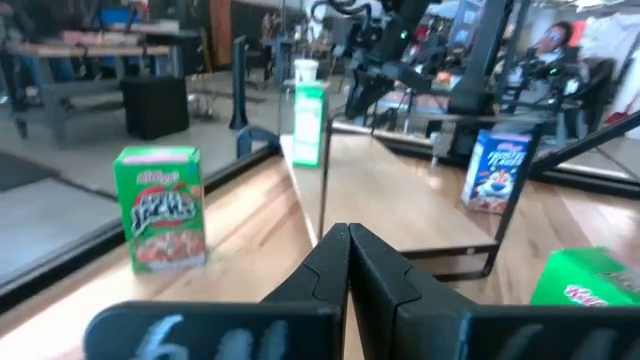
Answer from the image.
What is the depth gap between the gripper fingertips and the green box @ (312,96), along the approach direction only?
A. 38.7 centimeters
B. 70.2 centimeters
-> A
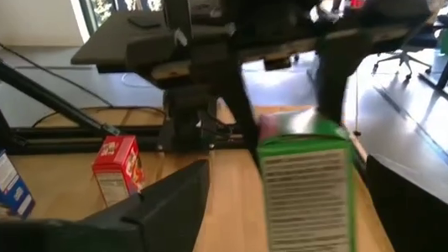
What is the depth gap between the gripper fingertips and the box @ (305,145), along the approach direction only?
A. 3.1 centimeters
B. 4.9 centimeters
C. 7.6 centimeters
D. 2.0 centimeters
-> D
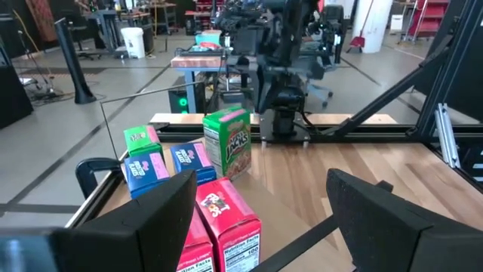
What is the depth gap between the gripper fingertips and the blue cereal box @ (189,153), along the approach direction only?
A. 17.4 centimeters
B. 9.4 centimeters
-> A
